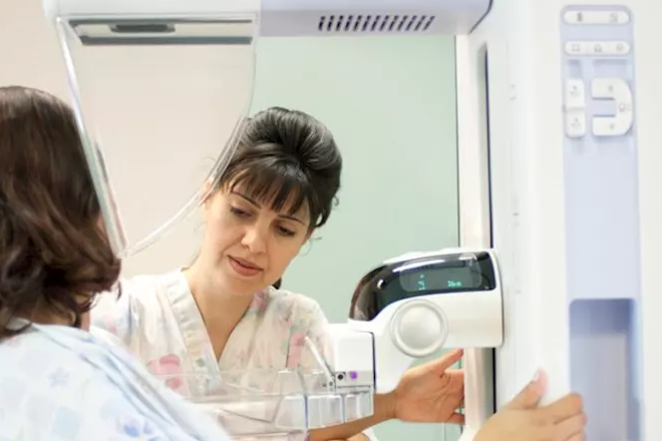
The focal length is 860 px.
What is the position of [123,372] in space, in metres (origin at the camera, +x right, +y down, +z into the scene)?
(-0.17, 0.13, 0.72)

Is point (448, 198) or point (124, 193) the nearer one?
point (124, 193)

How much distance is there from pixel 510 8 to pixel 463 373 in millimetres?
397

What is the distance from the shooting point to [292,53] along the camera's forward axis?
0.97 m

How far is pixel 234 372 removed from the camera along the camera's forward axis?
3.08 feet

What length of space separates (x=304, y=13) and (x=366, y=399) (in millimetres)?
381

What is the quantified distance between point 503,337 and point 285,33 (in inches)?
14.4

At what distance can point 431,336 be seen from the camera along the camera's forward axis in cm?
83

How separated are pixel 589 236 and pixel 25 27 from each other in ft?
4.72

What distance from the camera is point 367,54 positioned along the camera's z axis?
100 centimetres

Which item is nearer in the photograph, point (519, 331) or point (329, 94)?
point (519, 331)

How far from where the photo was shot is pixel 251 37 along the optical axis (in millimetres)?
816

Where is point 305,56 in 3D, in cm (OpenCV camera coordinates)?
(-3, -18, 98)

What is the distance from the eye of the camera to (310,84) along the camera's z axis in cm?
104

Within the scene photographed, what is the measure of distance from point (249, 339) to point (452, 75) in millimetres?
393

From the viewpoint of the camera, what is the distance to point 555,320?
79cm

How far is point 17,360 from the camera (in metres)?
0.69

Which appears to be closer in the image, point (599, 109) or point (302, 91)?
point (599, 109)

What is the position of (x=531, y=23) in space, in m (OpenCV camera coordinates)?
(0.18, -0.18, 0.81)

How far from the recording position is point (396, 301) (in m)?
0.85

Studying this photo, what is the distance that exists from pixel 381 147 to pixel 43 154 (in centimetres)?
47
